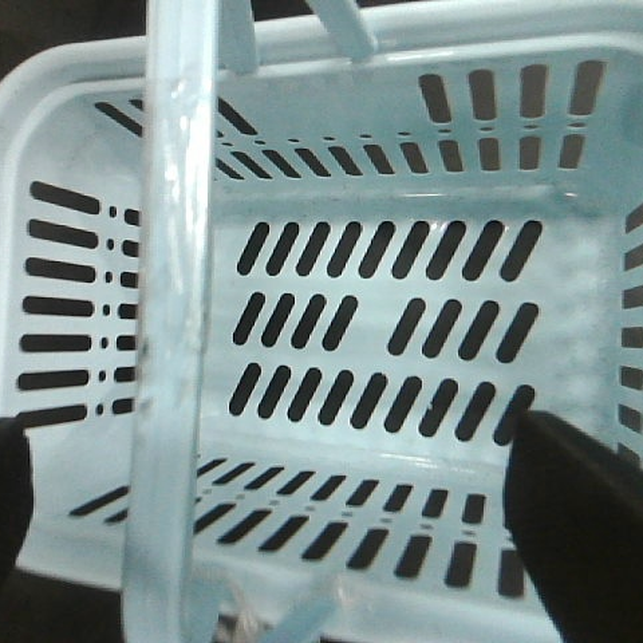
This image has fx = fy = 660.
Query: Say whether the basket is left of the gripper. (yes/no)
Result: no
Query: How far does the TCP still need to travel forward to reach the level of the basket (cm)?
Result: 21.7 cm
